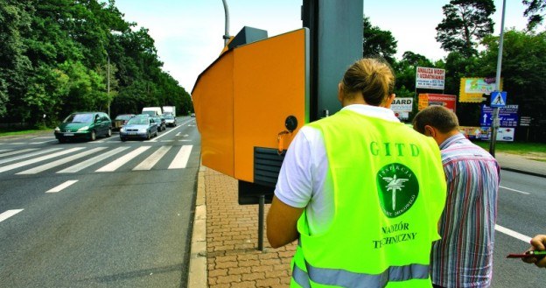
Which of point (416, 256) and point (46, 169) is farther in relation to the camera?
point (46, 169)

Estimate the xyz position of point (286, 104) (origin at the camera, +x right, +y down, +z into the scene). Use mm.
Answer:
(68, -196, 1680)

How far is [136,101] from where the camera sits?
6150 centimetres

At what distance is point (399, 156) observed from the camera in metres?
1.26

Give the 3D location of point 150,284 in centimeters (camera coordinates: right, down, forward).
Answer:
(-129, 148, 356)

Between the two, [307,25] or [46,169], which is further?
[46,169]

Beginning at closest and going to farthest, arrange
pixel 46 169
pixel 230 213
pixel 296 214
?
pixel 296 214 < pixel 230 213 < pixel 46 169

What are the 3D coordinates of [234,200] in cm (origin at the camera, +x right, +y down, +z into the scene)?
(-76, 112, 662)

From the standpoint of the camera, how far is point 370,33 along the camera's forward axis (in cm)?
4522

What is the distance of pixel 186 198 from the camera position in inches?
286

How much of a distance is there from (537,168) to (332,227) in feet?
51.6

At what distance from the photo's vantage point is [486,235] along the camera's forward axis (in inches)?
72.0

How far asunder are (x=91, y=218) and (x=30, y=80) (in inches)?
1230

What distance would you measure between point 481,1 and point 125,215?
186ft

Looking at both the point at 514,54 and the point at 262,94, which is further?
the point at 514,54

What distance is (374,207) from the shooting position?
1.19 m

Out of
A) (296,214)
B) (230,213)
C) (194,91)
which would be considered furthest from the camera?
(230,213)

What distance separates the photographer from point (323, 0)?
1812 millimetres

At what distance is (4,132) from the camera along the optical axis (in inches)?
1091

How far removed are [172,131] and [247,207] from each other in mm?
26810

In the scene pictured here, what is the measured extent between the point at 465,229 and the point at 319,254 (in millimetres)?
1086

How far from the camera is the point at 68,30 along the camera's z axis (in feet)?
131

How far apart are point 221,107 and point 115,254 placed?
3.20 metres
